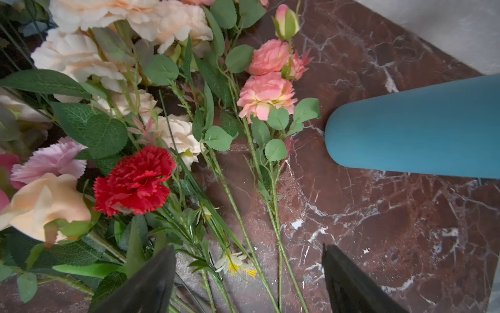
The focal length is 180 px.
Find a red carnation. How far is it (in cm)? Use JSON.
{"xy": [135, 181], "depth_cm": 14.4}
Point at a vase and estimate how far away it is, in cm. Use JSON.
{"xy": [419, 127], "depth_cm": 16.6}
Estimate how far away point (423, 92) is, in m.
0.176
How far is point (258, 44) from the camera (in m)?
0.265
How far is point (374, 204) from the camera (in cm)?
33.0
